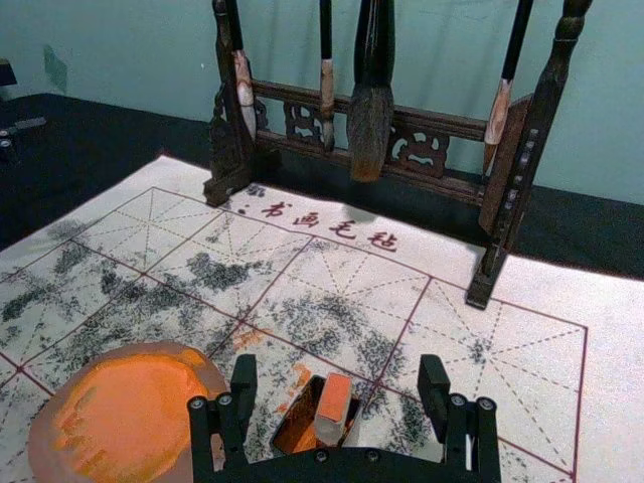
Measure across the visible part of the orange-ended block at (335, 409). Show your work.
True size: about 1.2 cm
Edge pixels: (317, 406), (349, 412)
Size in pixels = sqrt((349 - 317)^2 + (412 - 406)^2) = 33 px
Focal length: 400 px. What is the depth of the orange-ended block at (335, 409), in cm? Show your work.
Depth = focal length * true size / size in pixels = 400 * 1.2 / 33 = 14.5 cm
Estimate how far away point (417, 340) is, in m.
0.246
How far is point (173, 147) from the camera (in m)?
0.484
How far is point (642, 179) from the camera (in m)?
0.332
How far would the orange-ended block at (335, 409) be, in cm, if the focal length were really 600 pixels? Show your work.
Depth = focal length * true size / size in pixels = 600 * 1.2 / 33 = 21.8 cm
